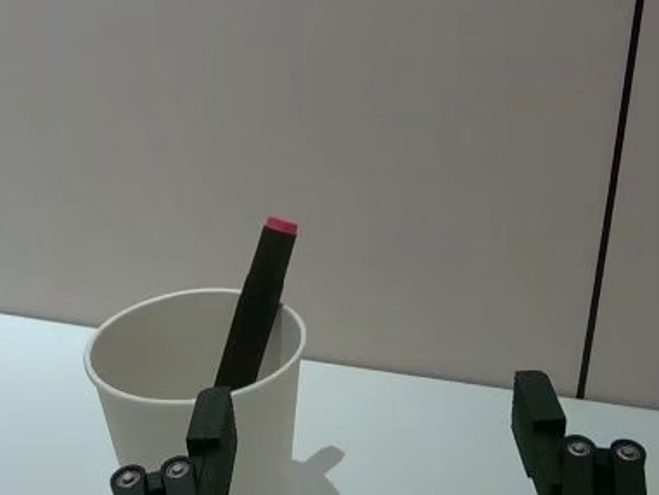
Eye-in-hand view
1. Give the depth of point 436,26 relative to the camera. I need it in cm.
36.5
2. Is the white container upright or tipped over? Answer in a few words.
Upright
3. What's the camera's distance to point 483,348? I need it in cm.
43.8
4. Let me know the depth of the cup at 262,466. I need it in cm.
28.2
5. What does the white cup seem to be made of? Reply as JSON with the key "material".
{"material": "paper"}
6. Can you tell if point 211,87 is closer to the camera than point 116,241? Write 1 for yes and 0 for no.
1
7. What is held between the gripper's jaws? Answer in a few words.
Nothing, the jaws are apart
